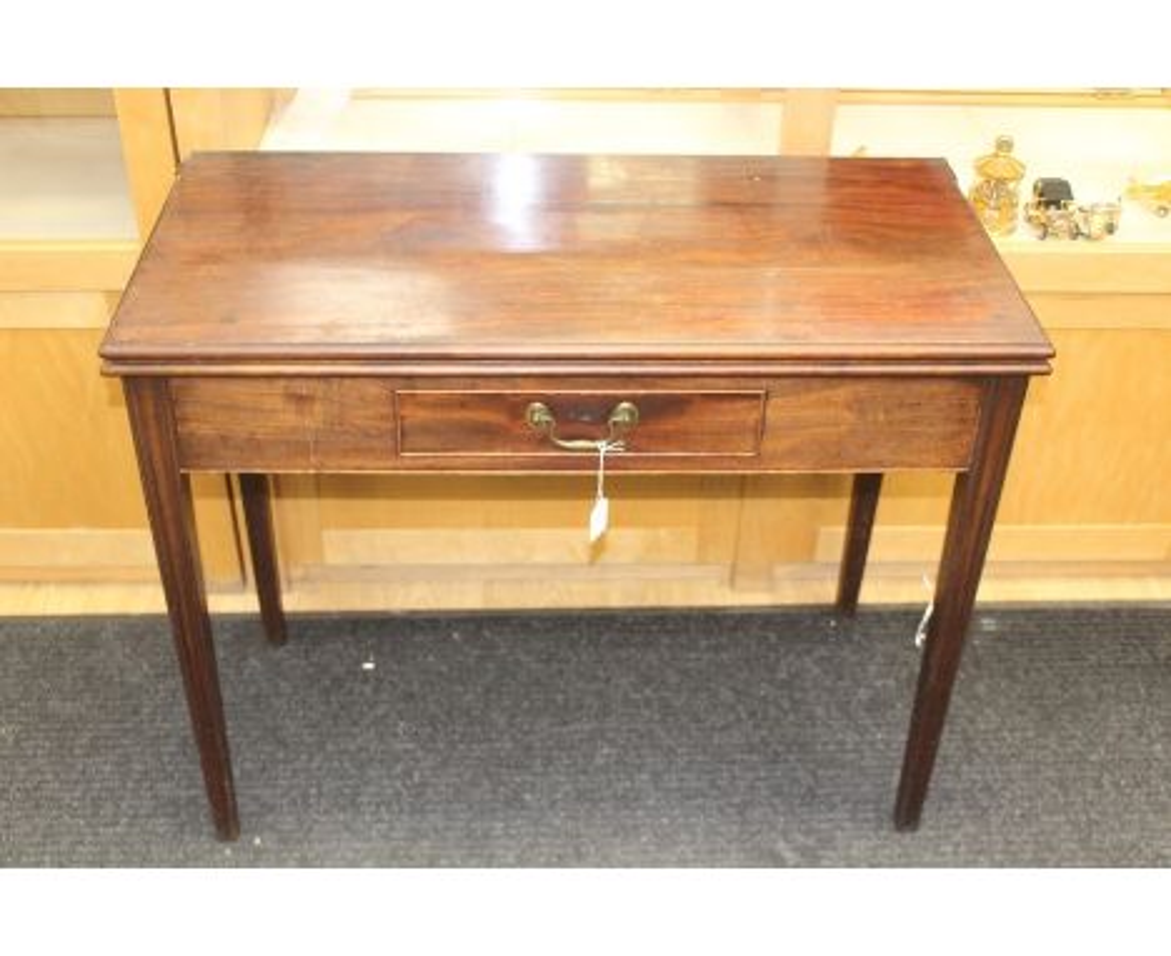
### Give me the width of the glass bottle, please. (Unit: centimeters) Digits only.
6

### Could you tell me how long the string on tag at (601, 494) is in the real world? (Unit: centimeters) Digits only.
10

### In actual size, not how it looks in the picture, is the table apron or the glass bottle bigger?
table apron

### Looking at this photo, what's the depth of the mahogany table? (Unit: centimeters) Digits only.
202

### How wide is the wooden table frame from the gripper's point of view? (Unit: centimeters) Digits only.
85

